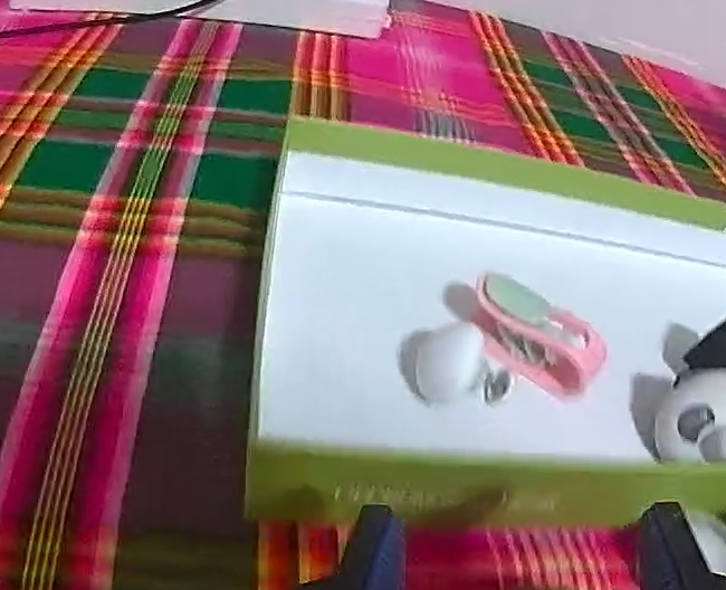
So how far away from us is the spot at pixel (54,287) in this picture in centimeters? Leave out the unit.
22

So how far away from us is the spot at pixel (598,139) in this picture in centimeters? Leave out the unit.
39

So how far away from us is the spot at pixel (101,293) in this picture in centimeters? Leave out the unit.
22

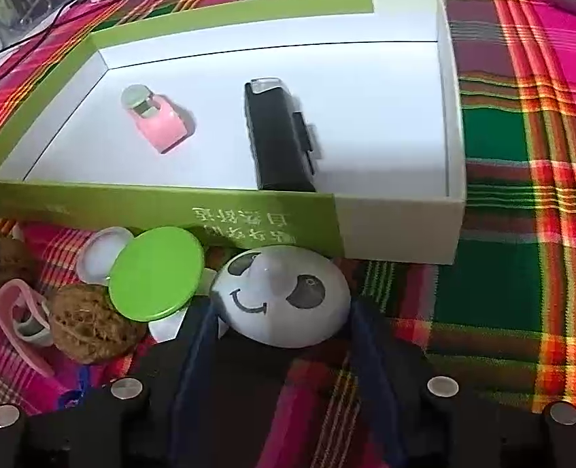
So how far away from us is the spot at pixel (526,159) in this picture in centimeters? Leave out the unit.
15

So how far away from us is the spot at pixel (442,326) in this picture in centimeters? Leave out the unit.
12

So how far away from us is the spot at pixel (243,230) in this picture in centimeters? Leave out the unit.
14

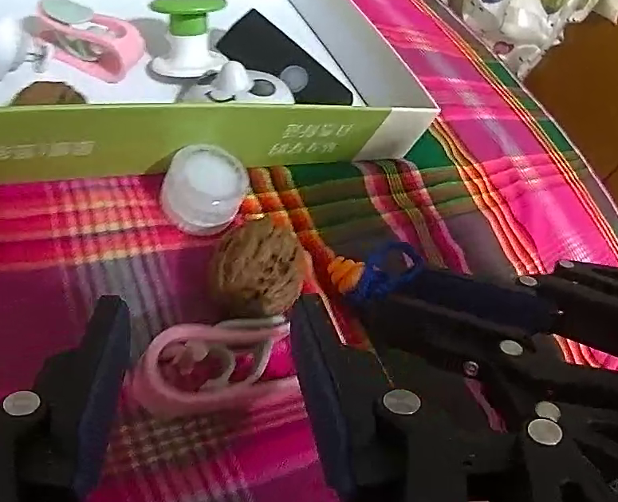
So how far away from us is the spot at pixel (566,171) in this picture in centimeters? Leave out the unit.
36

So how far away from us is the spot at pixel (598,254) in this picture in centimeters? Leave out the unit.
31

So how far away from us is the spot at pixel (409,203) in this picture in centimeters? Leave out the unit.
23

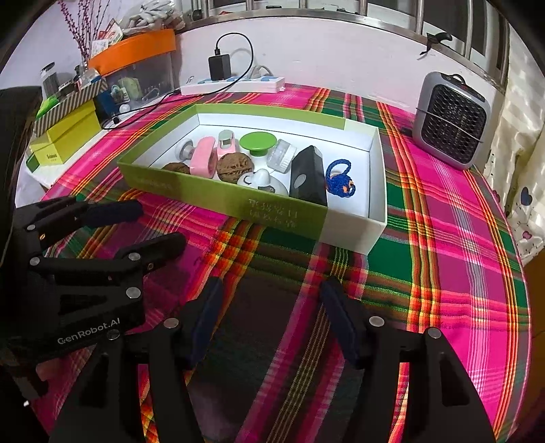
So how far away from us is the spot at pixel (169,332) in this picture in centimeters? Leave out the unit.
6

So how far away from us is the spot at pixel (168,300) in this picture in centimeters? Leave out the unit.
12

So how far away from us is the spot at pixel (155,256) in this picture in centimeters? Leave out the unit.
11

